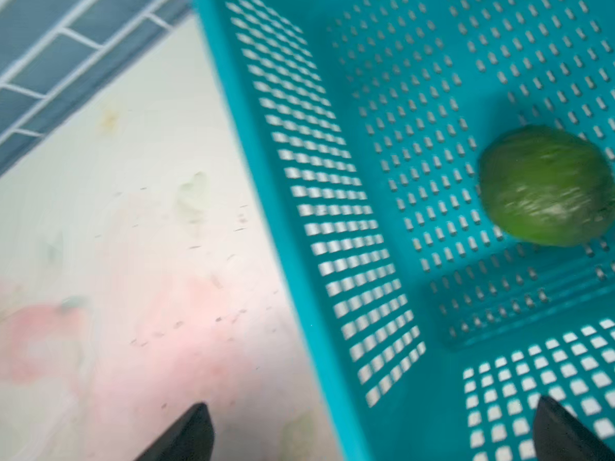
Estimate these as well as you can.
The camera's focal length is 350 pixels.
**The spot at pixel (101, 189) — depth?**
about 400 millimetres

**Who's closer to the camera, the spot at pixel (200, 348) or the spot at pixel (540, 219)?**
the spot at pixel (540, 219)

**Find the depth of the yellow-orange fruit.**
not in view

